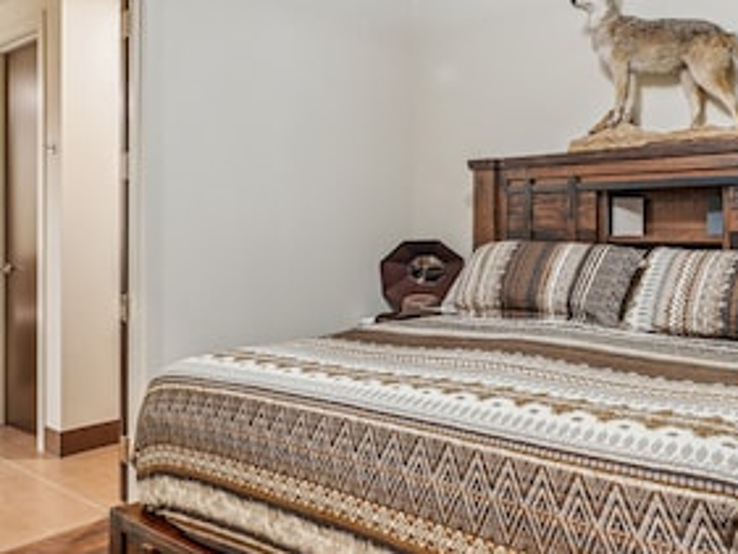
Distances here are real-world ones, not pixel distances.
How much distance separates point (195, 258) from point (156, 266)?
0.62ft

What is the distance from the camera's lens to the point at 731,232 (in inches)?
114

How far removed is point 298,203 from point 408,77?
3.85ft

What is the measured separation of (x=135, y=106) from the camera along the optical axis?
123 inches

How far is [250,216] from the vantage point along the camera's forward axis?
3.51 m

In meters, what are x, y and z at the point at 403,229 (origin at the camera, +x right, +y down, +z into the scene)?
(0.22, -0.28, 4.32)

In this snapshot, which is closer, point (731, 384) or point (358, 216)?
point (731, 384)

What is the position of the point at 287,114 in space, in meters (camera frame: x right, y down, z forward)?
(-0.38, -0.79, 3.65)

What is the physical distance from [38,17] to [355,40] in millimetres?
1733

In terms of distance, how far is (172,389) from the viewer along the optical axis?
2.12m

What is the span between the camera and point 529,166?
3536mm

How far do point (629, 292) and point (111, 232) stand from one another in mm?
2893

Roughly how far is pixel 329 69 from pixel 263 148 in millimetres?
628

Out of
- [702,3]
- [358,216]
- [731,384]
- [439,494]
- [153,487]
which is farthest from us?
[358,216]

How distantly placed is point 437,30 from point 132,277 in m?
2.23

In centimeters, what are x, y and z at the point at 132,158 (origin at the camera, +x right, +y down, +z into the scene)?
(-95, -49, 314)

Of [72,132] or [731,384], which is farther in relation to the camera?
[72,132]

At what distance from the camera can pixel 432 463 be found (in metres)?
1.45

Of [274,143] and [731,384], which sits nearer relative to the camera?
[731,384]

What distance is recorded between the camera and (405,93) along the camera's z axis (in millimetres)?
4315

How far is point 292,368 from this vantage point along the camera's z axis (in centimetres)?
195

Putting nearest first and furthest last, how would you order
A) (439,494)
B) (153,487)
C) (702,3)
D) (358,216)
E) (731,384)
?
(439,494) < (731,384) < (153,487) < (702,3) < (358,216)

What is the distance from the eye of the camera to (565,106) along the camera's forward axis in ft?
12.0
